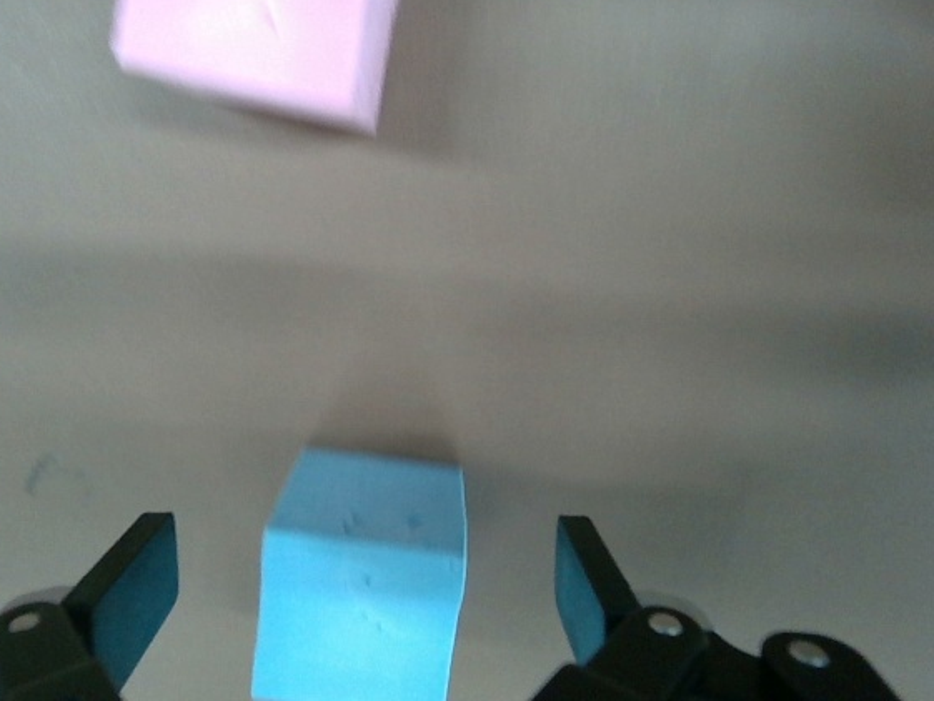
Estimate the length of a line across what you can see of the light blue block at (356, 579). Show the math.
Real size ≈ 5.9 cm
Edges: (262, 572), (463, 587)
Size in pixels = √((463 - 262)² + (587 - 572)²) = 202 px
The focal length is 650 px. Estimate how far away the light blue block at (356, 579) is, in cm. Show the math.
Distance from the camera = focal length · real size / size in pixels = 650 · 5.9 / 202 = 19.0 cm
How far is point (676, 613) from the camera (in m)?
0.107
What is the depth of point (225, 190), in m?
0.226
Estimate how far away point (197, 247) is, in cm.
23.0
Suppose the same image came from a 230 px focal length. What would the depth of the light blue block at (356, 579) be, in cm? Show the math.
Distance from the camera = focal length · real size / size in pixels = 230 · 5.9 / 202 = 6.7 cm
